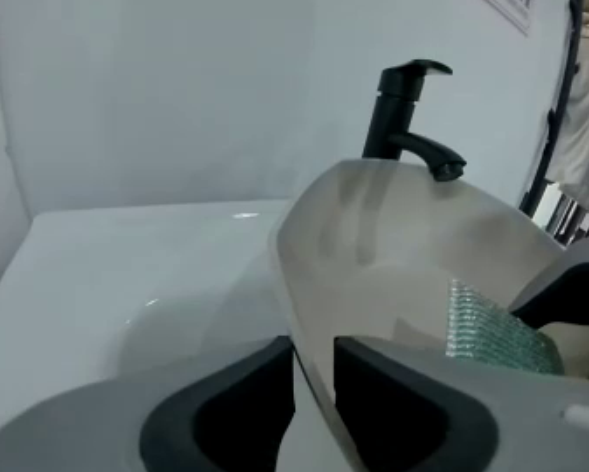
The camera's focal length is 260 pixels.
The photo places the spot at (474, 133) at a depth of 16.1 inches.
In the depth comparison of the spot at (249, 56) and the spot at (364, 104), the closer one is the spot at (249, 56).
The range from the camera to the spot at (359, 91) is 12.3 inches.
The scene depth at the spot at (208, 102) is 10.6 inches.
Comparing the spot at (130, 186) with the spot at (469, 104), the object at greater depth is the spot at (469, 104).
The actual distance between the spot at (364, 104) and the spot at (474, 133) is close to 10.2 inches.
